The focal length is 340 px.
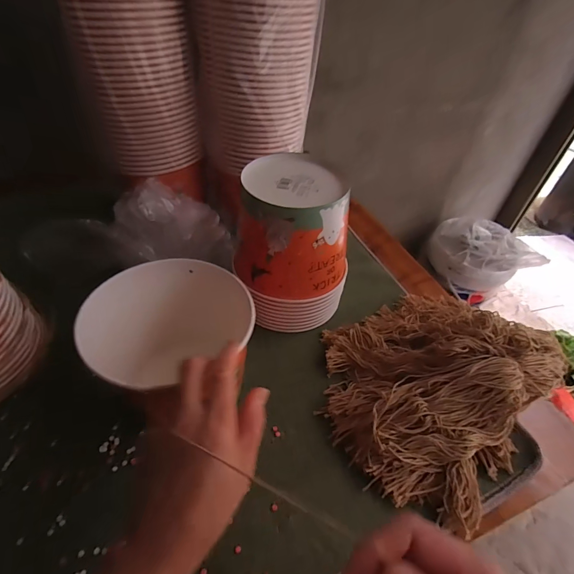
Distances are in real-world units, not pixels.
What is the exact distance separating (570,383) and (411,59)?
120.0 cm

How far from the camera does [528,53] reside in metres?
0.97

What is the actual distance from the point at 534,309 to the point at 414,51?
131.2 cm

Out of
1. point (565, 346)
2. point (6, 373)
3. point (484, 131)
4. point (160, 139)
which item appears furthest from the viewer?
point (565, 346)

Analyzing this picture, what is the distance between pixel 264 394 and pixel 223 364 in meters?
0.04

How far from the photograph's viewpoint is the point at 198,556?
0.21 metres

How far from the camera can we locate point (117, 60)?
411 millimetres

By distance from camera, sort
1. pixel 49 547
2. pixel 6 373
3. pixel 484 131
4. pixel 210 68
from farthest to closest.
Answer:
pixel 484 131
pixel 210 68
pixel 6 373
pixel 49 547

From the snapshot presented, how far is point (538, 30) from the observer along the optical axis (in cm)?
92.4

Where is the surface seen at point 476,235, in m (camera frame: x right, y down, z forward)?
(0.635, -0.172, 1.129)

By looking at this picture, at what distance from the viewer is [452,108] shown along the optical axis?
1.04m

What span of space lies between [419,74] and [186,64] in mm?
764

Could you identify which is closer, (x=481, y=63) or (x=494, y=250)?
(x=481, y=63)

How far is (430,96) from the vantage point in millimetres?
997

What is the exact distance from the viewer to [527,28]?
915 millimetres

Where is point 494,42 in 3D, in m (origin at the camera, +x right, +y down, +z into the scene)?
(0.567, -0.666, 0.919)

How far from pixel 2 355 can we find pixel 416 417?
0.46 m

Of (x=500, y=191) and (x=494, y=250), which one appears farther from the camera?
(x=500, y=191)

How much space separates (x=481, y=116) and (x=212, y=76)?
1004mm

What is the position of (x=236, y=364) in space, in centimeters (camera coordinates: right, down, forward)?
(-4.1, 6.3, 27.2)

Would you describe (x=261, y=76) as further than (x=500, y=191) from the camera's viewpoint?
No

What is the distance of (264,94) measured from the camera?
0.45 meters

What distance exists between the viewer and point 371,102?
3.184 feet
